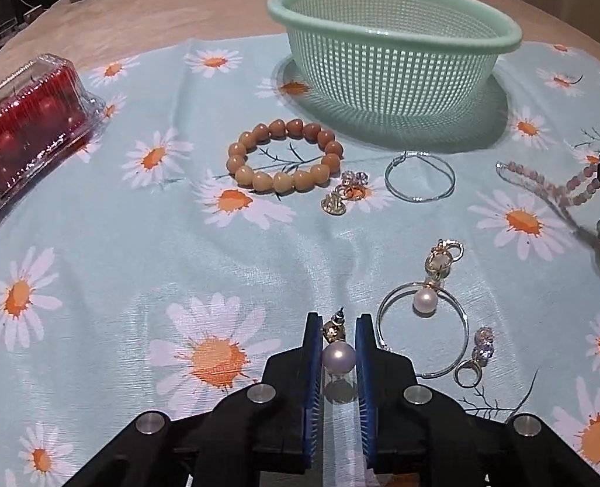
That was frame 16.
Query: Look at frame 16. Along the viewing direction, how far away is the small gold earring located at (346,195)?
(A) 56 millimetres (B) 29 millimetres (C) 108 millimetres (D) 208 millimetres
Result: (D)
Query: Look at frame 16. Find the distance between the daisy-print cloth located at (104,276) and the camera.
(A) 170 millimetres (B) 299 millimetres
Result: (A)
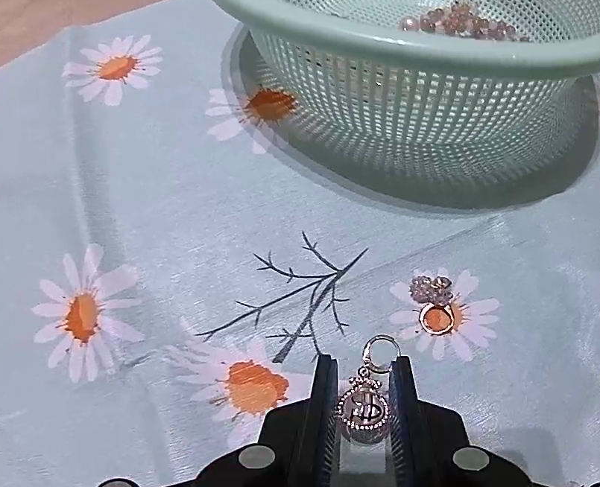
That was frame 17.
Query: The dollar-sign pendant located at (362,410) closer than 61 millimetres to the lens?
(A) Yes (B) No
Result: (B)
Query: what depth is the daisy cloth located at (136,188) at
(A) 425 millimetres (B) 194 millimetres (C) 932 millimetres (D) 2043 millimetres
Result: (B)
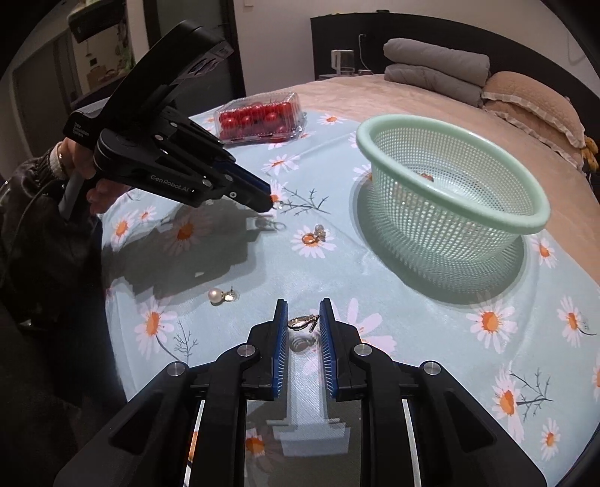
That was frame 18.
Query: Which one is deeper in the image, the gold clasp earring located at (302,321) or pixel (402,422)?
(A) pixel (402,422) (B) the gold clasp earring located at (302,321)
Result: (B)
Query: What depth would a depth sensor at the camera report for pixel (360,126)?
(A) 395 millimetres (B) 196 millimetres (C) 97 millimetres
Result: (B)
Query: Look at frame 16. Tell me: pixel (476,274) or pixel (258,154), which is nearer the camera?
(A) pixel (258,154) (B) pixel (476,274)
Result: (B)
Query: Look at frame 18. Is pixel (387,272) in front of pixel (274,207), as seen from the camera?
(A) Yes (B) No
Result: (A)
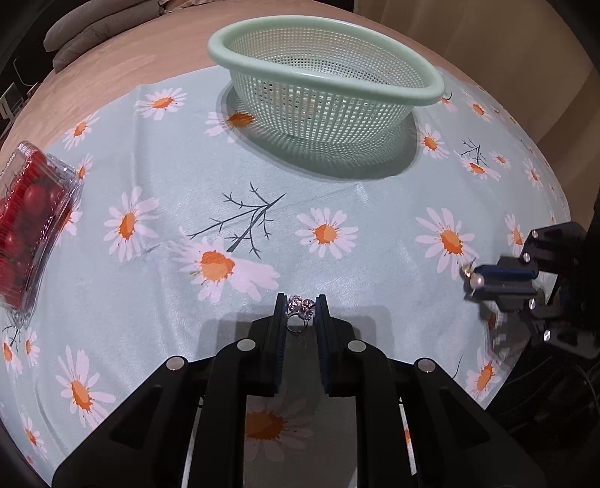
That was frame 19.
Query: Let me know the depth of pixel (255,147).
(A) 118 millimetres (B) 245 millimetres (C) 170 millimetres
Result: (C)
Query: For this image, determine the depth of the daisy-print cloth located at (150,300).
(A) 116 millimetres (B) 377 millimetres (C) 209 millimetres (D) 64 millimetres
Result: (A)
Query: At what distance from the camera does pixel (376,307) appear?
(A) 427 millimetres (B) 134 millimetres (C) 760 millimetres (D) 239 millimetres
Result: (B)
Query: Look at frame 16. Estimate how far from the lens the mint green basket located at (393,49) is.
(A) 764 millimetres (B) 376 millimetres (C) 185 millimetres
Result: (C)
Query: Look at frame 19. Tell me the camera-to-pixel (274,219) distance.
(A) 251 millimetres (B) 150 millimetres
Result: (B)
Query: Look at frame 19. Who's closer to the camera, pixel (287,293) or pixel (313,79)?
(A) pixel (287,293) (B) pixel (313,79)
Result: (B)
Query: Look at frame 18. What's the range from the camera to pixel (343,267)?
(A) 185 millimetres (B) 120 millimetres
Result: (A)
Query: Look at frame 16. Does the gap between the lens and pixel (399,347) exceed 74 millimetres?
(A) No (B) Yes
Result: (B)
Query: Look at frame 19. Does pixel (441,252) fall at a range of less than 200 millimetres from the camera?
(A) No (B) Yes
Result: (B)
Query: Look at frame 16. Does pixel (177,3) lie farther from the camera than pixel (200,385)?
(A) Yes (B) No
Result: (A)
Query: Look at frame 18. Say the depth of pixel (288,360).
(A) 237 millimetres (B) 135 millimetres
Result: (B)
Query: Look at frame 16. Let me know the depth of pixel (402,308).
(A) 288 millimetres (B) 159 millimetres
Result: (B)
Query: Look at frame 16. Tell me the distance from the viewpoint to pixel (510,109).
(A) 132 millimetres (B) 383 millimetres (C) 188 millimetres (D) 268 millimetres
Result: (D)
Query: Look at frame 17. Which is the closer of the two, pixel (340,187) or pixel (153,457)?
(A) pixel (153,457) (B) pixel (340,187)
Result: (A)
